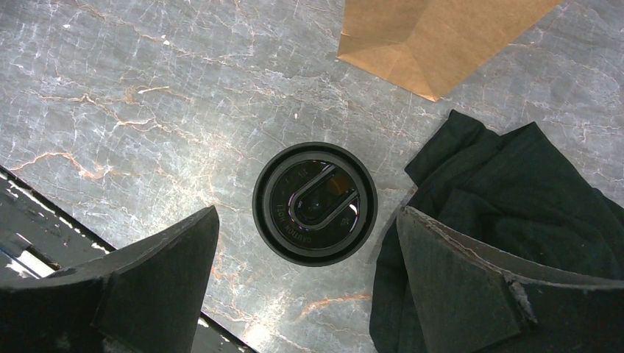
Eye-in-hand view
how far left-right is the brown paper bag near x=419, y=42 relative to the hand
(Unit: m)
Right by 0.092 metres.

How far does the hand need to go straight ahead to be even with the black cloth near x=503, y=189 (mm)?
102 millimetres.

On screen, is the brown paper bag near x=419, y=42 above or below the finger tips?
Above.

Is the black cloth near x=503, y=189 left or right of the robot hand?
Right.

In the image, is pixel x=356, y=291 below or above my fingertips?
Below.

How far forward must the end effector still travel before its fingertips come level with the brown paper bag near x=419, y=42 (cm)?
17.2 centimetres.

